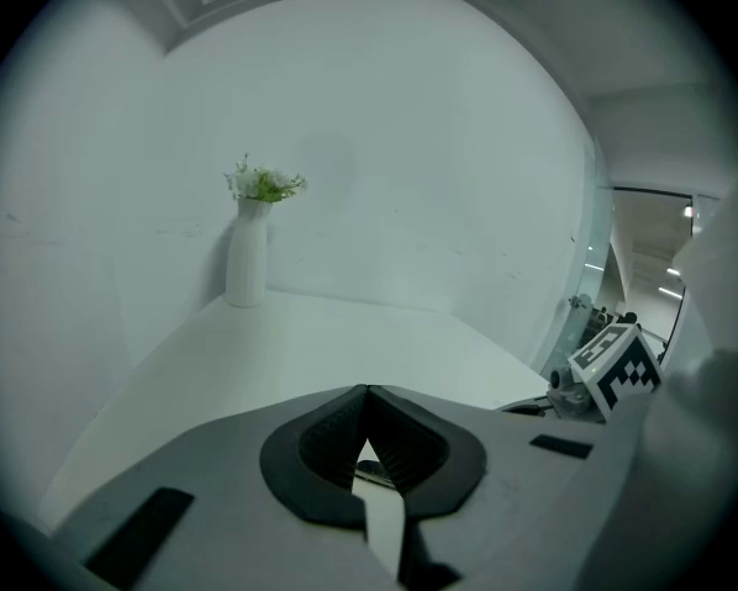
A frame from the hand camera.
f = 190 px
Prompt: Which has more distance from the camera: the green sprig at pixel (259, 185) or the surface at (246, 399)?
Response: The green sprig at pixel (259, 185).

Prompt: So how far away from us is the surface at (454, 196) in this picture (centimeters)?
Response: About 58.1cm.

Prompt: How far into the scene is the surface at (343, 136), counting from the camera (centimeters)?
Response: About 43.9cm.

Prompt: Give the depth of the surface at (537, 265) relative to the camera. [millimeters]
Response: About 816mm.

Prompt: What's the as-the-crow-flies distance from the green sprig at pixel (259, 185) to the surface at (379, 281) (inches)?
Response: About 16.8in.

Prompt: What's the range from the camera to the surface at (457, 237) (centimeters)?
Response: About 63.2cm.

